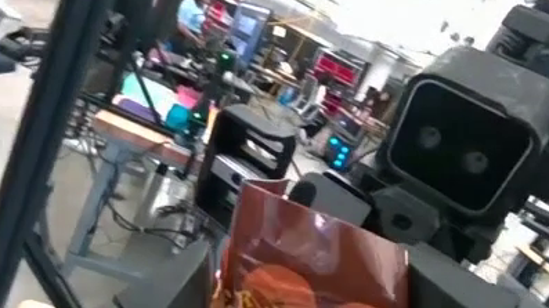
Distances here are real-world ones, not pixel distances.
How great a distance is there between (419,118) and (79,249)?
1.899 metres

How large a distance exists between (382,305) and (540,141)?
9.8 cm

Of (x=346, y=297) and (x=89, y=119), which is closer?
(x=346, y=297)

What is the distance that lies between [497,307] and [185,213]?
8.761 ft

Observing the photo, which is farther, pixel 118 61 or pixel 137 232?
pixel 137 232

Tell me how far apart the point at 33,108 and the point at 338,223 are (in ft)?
1.369

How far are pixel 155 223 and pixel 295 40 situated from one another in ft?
10.667

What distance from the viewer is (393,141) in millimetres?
179

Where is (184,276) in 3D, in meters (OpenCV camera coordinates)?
(-0.017, 0.023, 0.082)

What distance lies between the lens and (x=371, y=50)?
207.06 inches

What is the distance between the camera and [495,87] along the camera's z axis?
16.2cm

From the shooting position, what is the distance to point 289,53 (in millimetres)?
5122

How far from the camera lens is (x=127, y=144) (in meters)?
1.706

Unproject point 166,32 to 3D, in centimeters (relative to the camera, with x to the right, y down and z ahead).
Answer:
(-64.5, -72.1, 271.2)

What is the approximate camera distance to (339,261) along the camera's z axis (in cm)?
9.0

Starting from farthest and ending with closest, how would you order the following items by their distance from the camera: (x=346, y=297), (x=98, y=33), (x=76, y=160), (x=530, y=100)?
(x=76, y=160) > (x=98, y=33) > (x=530, y=100) > (x=346, y=297)

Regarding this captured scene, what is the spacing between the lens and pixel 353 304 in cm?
8.8

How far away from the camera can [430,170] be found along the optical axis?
0.174 metres

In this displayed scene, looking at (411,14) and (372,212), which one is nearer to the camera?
(372,212)

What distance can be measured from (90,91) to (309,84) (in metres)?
3.497

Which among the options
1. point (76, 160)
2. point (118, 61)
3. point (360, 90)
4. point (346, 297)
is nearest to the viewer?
point (346, 297)

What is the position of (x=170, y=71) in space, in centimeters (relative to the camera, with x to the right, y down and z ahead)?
(-59.1, -46.8, 256.9)

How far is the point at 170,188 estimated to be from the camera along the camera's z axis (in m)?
2.973
